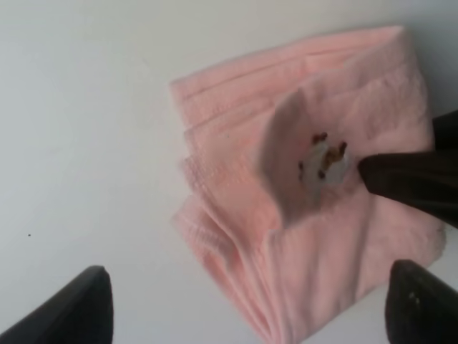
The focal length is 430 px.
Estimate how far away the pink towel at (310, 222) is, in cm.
22.6
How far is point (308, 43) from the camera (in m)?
0.23
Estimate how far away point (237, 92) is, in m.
0.23
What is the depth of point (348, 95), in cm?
20.0
